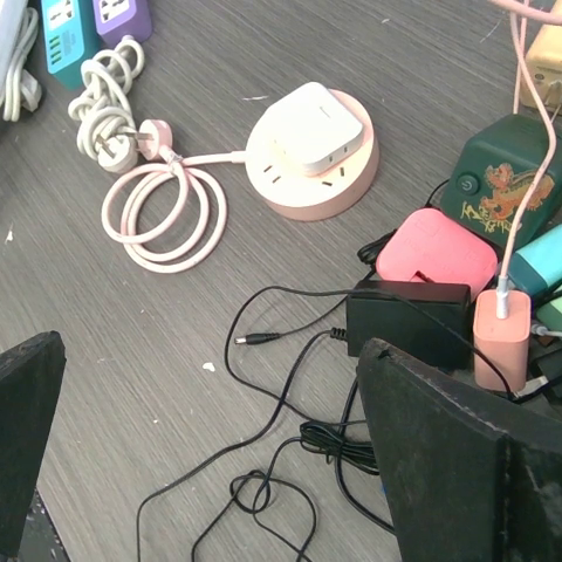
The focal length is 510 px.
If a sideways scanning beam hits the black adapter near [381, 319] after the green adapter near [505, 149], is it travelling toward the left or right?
Left.
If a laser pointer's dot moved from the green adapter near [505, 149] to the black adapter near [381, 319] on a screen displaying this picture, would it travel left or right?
Left.
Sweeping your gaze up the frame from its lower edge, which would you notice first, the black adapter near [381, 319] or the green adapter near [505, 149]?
The black adapter.
